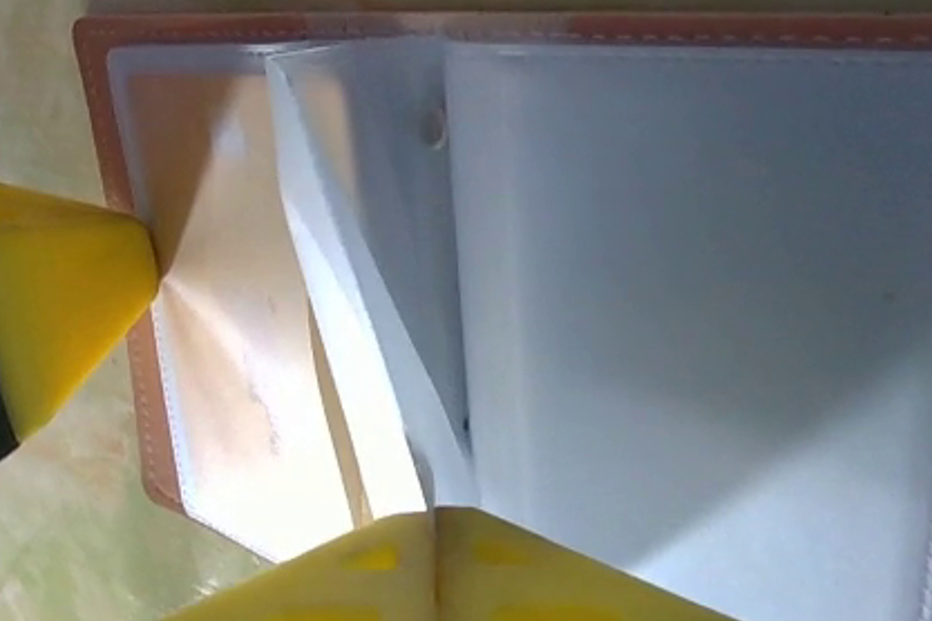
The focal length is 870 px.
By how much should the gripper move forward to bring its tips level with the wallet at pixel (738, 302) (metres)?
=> 0.021 m.
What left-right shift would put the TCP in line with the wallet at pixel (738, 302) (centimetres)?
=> Right: 3.7 cm.
